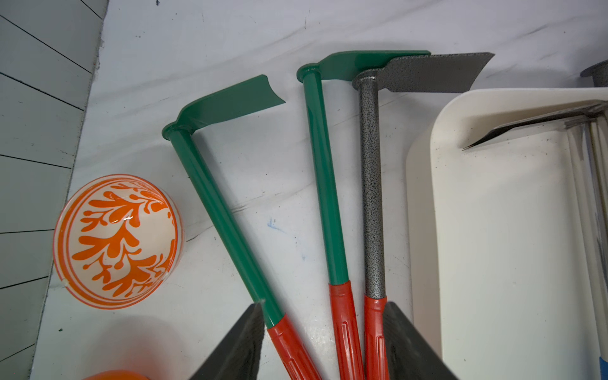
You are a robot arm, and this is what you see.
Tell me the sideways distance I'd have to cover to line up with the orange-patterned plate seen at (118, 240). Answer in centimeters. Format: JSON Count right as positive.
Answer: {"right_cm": -20.9}
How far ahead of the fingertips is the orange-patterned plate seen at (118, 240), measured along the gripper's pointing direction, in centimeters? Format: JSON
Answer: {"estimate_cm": 11.8}
